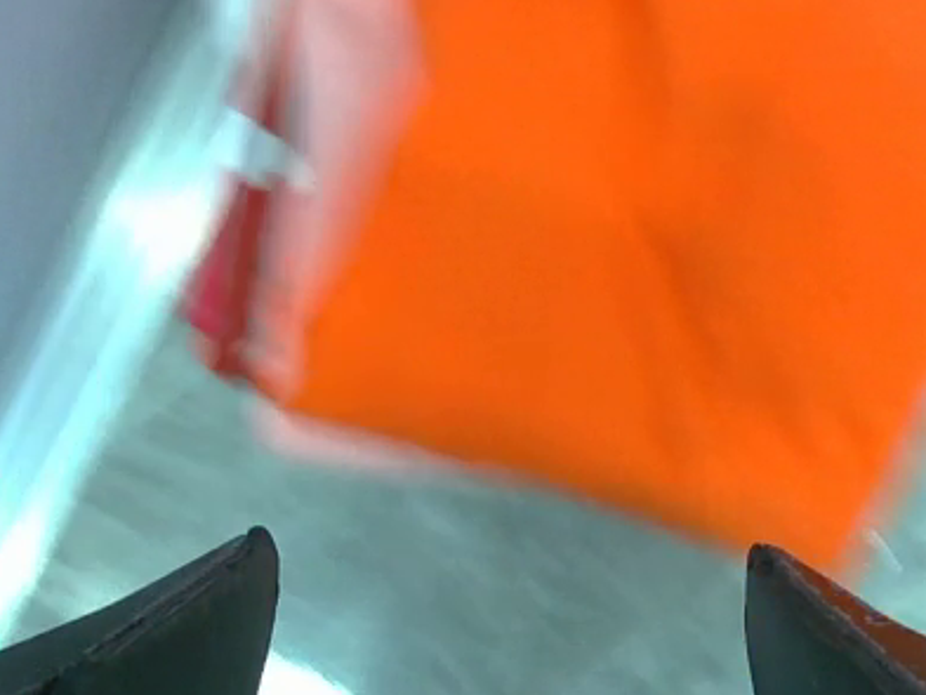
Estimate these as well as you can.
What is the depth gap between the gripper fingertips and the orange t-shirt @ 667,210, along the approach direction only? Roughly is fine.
Looks like 17 centimeters.
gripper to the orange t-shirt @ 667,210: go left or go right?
Right, I think.
